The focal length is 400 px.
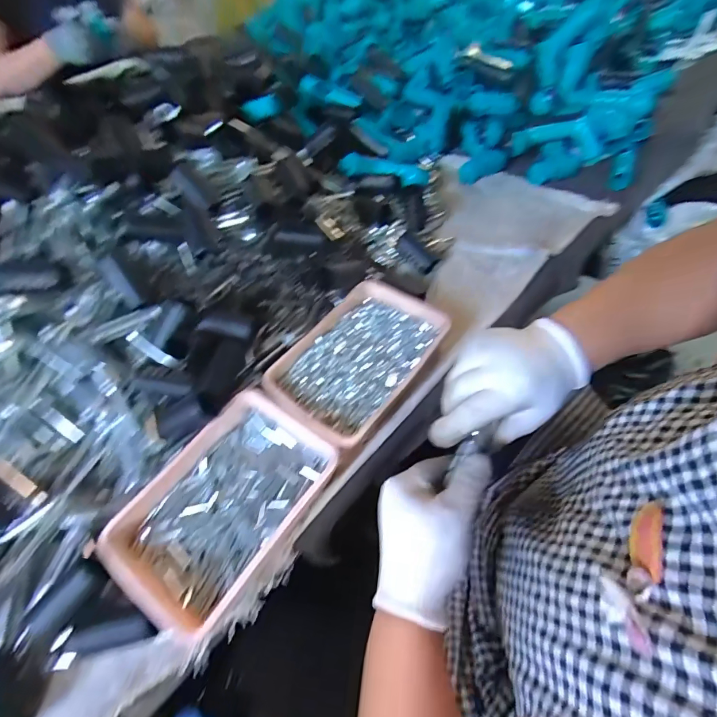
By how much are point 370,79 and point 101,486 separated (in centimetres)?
83.7

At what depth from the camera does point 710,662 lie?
155 mm

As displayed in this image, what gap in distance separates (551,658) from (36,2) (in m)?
1.856

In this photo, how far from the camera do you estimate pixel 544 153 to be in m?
0.729

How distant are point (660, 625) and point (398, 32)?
1243mm

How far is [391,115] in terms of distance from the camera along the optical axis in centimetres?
78.0

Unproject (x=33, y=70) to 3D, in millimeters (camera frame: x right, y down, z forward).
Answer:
(-996, -881, 1226)

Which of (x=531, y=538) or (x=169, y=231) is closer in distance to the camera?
(x=531, y=538)

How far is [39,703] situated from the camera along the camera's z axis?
33.7 cm

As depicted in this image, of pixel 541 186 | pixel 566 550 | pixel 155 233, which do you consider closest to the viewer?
pixel 566 550

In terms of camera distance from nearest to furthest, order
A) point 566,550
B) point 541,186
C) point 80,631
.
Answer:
point 566,550 → point 80,631 → point 541,186

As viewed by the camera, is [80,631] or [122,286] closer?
[80,631]

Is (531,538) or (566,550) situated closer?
(566,550)

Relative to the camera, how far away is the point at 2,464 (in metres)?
0.390

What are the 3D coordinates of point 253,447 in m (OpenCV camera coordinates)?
(-0.116, 0.099, 0.445)

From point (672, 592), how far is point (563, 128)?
765 millimetres

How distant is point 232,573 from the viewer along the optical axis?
370 millimetres

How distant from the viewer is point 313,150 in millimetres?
694

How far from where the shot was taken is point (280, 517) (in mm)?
388

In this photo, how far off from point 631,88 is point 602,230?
0.995 feet

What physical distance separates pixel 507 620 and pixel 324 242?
1.533ft

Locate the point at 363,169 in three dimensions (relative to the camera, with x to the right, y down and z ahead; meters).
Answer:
(0.009, -0.321, 0.679)

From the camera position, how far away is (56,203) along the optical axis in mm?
484
